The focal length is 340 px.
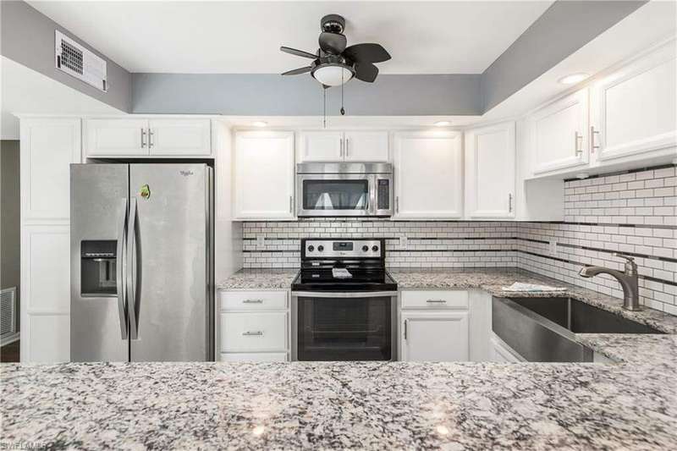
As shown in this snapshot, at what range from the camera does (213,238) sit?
2.40 m

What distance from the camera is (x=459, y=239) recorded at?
3117 millimetres

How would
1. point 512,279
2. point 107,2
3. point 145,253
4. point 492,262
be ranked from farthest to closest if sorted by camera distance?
1. point 492,262
2. point 512,279
3. point 145,253
4. point 107,2

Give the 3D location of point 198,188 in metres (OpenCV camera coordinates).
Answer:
(-0.95, -0.25, 2.29)

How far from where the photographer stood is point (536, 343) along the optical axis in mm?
1738

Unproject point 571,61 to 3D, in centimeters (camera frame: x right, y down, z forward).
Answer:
(111, -78, 161)

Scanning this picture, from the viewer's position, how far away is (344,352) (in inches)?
96.0

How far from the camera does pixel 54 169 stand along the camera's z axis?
7.93ft

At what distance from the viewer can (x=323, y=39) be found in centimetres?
169

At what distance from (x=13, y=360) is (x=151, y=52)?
3134 millimetres

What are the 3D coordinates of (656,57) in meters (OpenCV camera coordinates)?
(1.32, -0.70, 1.40)

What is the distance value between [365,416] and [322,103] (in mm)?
2235

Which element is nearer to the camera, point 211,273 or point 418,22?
point 418,22

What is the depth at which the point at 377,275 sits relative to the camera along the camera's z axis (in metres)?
2.83

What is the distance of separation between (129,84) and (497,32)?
8.05ft

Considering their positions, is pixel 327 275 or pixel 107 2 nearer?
pixel 107 2

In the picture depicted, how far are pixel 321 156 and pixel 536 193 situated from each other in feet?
5.45

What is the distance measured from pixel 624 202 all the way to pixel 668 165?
1.11 feet

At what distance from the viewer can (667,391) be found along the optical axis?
0.81 m

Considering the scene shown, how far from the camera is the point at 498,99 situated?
2.26m

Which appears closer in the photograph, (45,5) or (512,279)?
(45,5)

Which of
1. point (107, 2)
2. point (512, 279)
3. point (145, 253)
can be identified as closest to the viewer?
point (107, 2)

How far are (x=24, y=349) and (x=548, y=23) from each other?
12.7 feet
